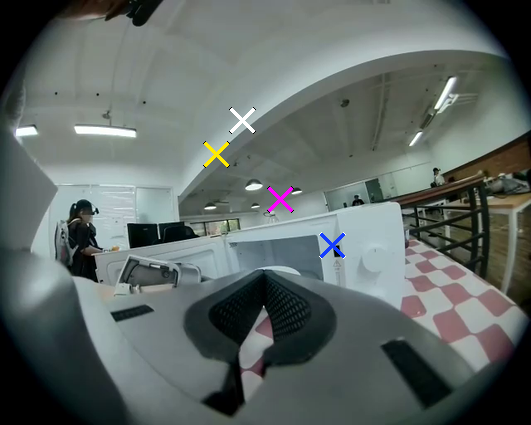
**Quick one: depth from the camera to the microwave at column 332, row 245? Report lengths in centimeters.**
Around 21 centimetres

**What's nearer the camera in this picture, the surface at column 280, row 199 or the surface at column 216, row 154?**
The surface at column 216, row 154

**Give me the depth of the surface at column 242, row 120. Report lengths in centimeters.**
Around 138 centimetres

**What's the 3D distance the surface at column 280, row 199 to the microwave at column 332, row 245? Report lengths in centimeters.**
Around 602 centimetres

